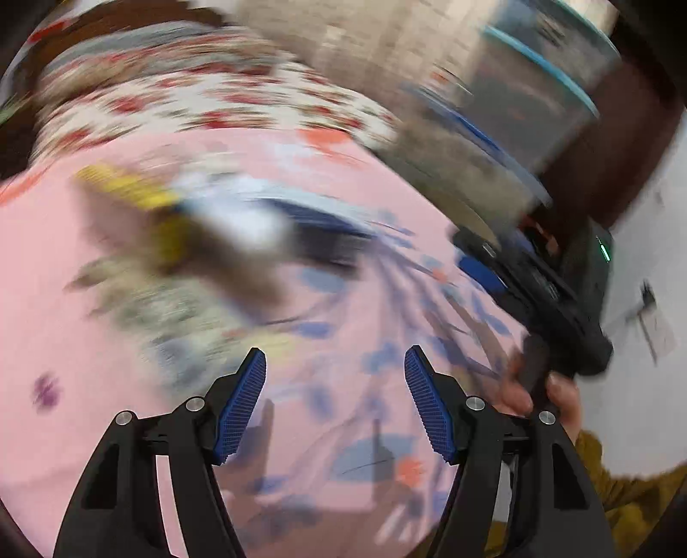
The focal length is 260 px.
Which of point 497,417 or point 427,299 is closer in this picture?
point 497,417

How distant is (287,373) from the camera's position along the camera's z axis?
0.164 meters

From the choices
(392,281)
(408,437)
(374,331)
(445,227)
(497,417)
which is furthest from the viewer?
(445,227)

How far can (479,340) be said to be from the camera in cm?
26.9

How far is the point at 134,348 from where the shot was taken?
5.00 inches

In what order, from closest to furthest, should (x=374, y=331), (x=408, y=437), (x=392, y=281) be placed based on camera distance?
1. (x=408, y=437)
2. (x=374, y=331)
3. (x=392, y=281)

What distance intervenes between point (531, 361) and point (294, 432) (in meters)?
0.185

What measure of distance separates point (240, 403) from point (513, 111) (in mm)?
768

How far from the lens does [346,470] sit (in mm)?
139

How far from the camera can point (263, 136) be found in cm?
39.1

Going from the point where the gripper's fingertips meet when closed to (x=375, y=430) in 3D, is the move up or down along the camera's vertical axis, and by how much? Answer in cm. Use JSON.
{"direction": "down", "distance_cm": 6.4}

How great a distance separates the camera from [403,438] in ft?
0.547

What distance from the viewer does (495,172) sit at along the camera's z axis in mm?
496

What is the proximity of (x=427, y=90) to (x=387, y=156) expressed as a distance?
23.2 centimetres

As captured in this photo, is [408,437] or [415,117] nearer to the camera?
[408,437]

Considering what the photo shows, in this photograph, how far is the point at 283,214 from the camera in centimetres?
19.5

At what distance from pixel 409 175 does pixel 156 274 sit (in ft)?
2.183

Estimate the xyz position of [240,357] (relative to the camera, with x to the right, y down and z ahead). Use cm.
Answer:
(-6.2, 4.4, 15.8)

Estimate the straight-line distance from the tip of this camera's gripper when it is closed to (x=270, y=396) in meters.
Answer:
0.056

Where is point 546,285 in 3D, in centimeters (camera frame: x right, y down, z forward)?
(13.8, -0.2, 13.2)

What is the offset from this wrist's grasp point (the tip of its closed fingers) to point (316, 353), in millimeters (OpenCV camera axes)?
(-14, 11, 52)

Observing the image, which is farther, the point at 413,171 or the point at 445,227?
the point at 413,171

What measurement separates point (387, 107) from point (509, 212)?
3.246 ft

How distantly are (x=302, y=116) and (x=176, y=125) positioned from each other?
409 mm

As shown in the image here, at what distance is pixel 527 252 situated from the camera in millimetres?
138

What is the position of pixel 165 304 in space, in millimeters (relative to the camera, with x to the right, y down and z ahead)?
(-118, 11, 154)

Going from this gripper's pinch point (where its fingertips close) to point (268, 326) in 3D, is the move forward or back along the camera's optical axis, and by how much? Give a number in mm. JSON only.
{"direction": "forward", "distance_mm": 49}
